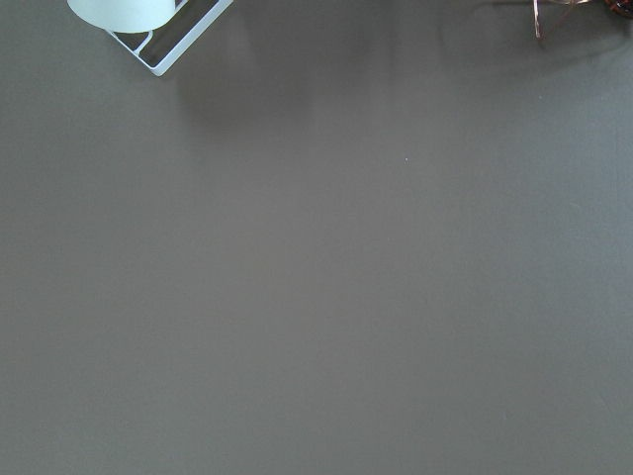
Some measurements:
Give the depth of the spot at pixel (423, 110) relative to the camera.
=> 40.7 cm
Depth reading at the spot at pixel (427, 145)?
=> 40.4 cm
In three-dimensional space, how far apart are the spot at pixel (619, 378) and the spot at pixel (104, 66)?
=> 52.3 cm
What's the length of the vector from the spot at pixel (174, 104) to the spot at pixel (427, 145)?
=> 22.9 cm
Please compute the straight-line distance between the spot at pixel (35, 46) and the spot at pixel (261, 366).
=> 35.9 cm
